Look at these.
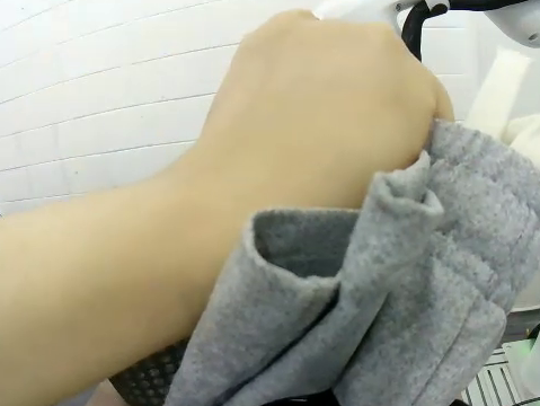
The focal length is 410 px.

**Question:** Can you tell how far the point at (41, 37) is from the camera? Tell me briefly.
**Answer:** Close to 1.76 m.

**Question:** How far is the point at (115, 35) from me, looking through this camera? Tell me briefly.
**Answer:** Looks like 1.74 m.

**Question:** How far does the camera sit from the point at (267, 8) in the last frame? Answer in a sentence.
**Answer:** I'd say 1.65 m.

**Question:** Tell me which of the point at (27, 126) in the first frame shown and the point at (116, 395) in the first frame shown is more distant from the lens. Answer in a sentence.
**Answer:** I'd go with the point at (27, 126) in the first frame shown.

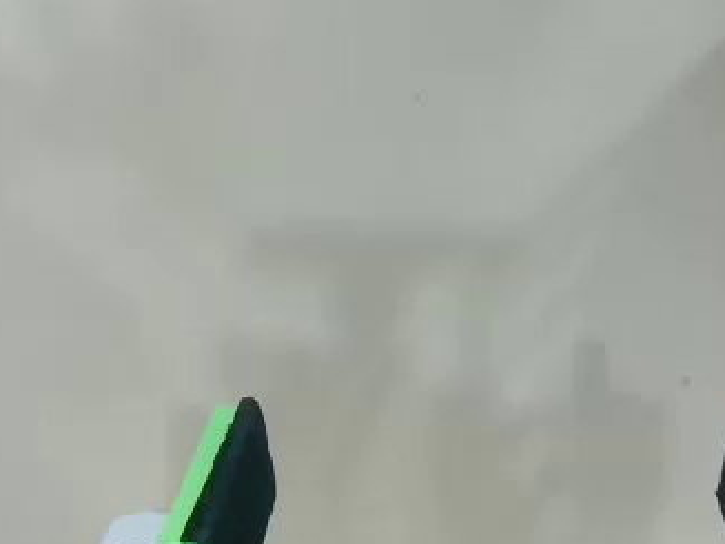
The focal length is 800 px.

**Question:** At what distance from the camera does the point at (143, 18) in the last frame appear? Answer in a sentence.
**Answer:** I'd say 0.25 m.

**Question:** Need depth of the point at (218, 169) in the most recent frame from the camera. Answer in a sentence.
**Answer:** The camera is 0.25 m from the point at (218, 169) in the most recent frame.

